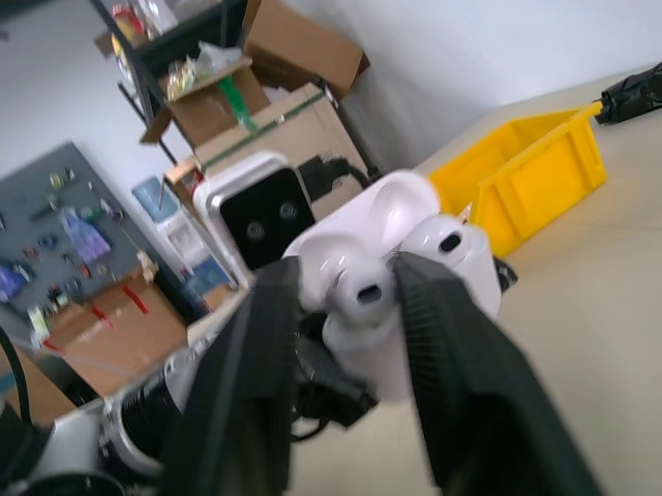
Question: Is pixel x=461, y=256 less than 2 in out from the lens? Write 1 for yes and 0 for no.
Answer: 0

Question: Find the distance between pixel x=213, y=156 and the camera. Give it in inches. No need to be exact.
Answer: Somewhere near 42 in.

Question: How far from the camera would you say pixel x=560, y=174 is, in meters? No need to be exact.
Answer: Pixel x=560, y=174 sits about 0.38 m away.

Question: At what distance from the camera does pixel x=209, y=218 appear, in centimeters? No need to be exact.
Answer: 18 cm, roughly.

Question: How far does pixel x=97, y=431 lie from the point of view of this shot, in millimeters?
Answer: It's roughly 260 mm from the lens.

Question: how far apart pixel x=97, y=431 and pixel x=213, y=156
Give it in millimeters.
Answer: Close to 891 mm.

